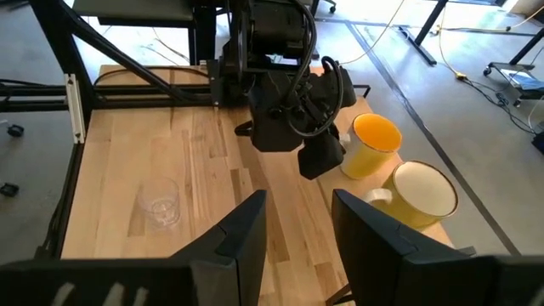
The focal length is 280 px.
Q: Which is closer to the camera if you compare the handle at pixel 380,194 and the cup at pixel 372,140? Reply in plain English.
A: It's the handle.
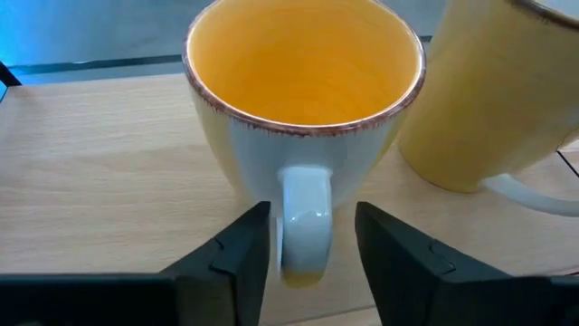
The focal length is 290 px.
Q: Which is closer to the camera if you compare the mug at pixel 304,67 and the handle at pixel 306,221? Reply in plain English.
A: It's the handle.
